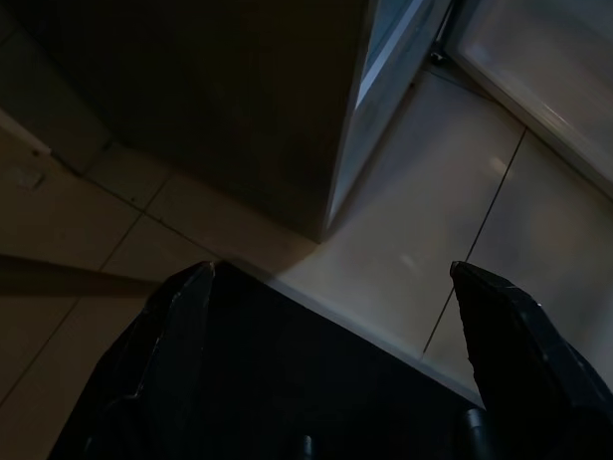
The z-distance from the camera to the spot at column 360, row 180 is 0.78 meters.
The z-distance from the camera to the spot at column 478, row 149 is 0.82 meters.
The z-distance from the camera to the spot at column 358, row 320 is 0.69 meters.
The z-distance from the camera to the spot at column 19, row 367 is 0.67 meters.
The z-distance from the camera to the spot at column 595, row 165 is 0.79 meters.
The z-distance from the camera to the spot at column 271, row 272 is 0.72 meters.
